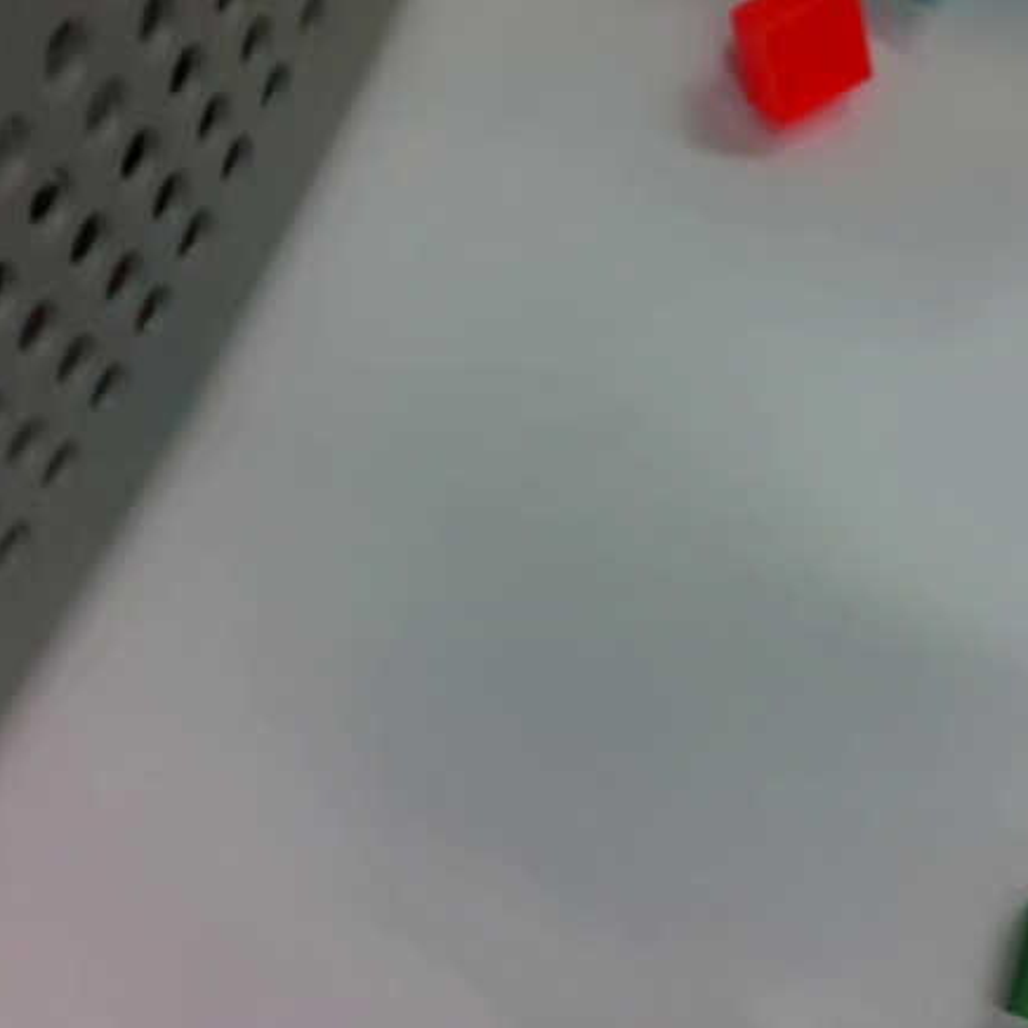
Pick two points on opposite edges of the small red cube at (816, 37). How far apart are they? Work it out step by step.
Real size ~ 1.8 cm
Opposite edges: (741, 75), (861, 15)
Size in the image = sqrt((861 - 741)**2 + (75 - 15)**2) = 134 px
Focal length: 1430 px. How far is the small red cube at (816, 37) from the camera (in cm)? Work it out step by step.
Depth = focal length * real size / size in the image = 1430 * 1.8 / 134 = 19.2 cm
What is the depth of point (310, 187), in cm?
19.9
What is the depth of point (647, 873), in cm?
19.2
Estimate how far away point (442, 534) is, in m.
0.20
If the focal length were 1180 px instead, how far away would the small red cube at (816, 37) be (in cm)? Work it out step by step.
Depth = focal length * real size / size in the image = 1180 * 1.8 / 134 = 15.9 cm
